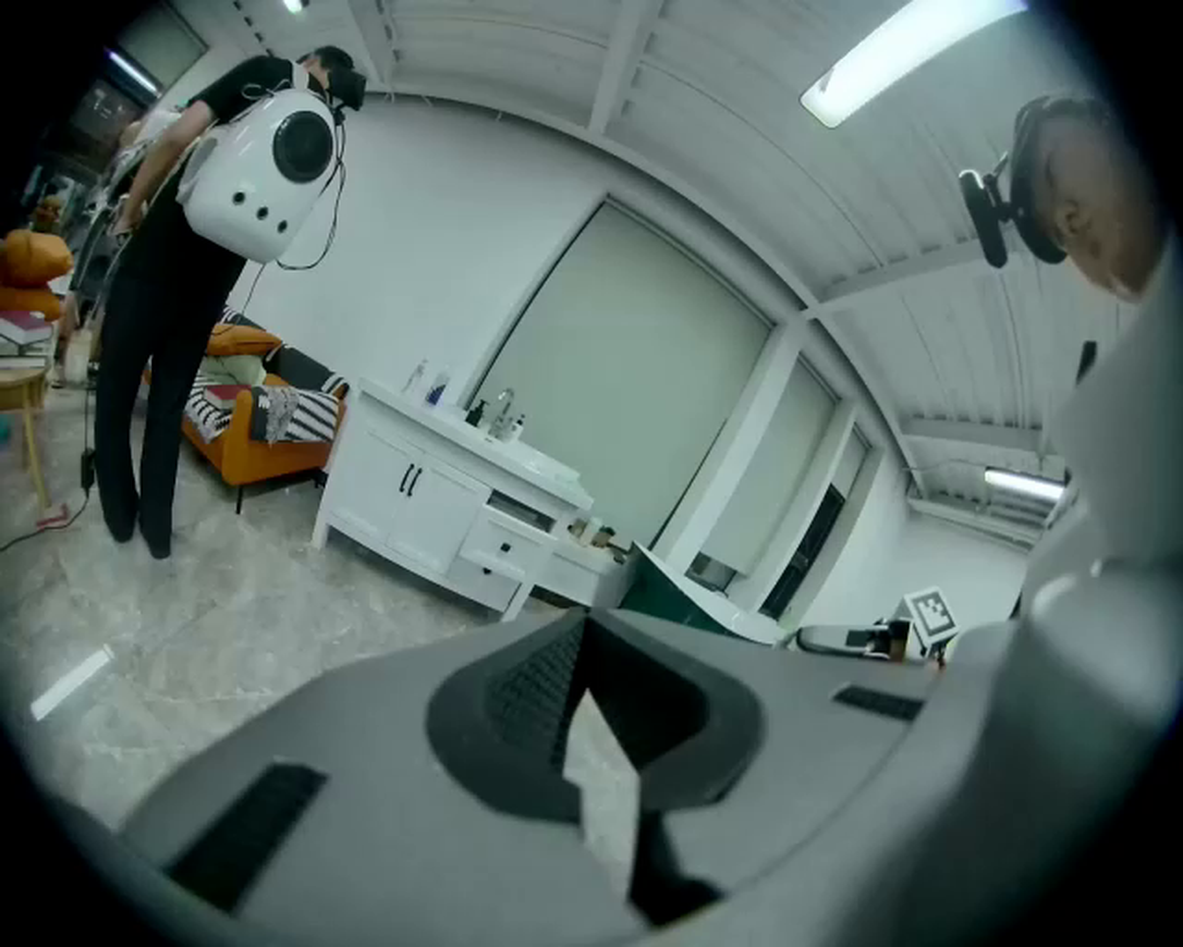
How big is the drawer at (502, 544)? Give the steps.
Physical size ~ 27.3 cm
Edge pixels: (471, 530), (541, 563)
Size in pixels = sqrt((541 - 471)**2 + (563 - 530)**2) = 77 px
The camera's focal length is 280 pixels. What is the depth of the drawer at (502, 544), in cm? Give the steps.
Depth = focal length * physical size / size in pixels = 280 * 27.3 / 77 = 99.3 cm
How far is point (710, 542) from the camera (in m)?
2.066
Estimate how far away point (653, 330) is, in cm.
168.9
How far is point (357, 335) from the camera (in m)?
1.196
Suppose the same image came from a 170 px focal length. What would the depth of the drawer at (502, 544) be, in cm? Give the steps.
Depth = focal length * physical size / size in pixels = 170 * 27.3 / 77 = 60.3 cm
